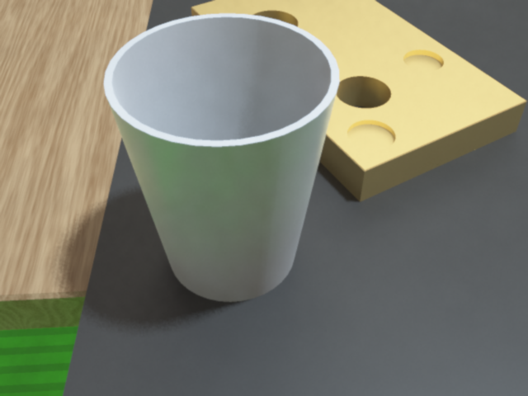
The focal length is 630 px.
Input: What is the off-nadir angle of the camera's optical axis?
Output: approx. 45°
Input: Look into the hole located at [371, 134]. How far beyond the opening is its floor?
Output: approx. 3 millimetres
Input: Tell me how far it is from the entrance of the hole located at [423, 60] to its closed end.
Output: approx. 4 millimetres
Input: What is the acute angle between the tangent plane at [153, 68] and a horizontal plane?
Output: approx. 83°
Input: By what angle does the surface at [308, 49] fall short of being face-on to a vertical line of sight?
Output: approx. 82°
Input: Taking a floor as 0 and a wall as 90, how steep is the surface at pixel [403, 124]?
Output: approx. 0°
